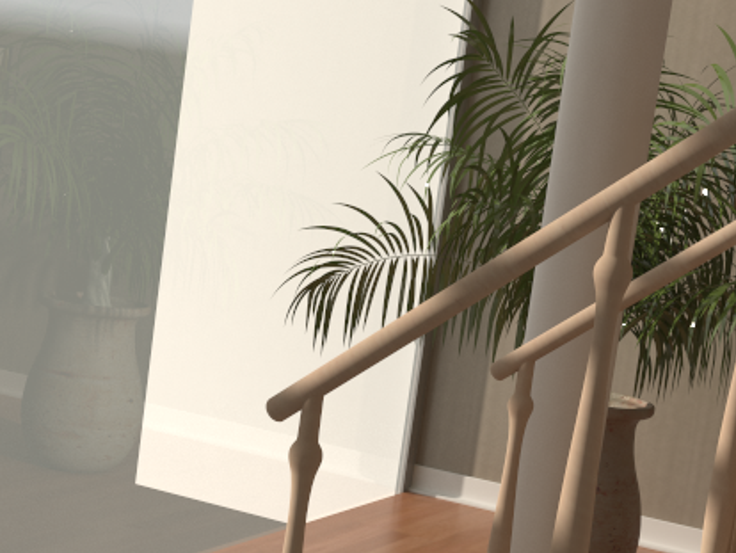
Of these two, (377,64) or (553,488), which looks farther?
(377,64)

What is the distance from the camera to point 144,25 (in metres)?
4.77

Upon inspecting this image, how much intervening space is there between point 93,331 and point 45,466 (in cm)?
44

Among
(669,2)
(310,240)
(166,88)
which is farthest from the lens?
(310,240)

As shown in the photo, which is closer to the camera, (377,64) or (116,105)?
(116,105)

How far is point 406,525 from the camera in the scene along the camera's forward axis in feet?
21.2

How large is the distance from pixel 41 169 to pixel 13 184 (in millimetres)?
128

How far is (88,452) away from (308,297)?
1.15m

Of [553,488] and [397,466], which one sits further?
[397,466]

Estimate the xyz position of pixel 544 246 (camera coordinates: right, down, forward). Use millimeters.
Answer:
(239, -40, 2165)

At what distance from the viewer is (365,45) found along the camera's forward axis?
20.1 ft

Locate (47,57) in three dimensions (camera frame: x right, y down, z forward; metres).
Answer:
(-0.89, -0.61, 4.37)

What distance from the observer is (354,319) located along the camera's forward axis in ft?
18.9

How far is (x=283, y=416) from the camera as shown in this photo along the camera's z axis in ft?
7.71

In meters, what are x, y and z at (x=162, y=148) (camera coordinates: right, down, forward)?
(-0.65, -0.40, 4.96)

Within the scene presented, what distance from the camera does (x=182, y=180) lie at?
5092mm

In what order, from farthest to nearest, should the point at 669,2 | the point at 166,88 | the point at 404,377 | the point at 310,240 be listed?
the point at 404,377, the point at 310,240, the point at 166,88, the point at 669,2

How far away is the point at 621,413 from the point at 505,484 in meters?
2.38

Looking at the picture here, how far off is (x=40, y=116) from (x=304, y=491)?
233cm

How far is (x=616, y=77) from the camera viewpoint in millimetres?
3344

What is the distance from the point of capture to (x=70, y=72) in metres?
4.47

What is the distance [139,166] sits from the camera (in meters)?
4.86

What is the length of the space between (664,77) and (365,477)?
6.87 ft
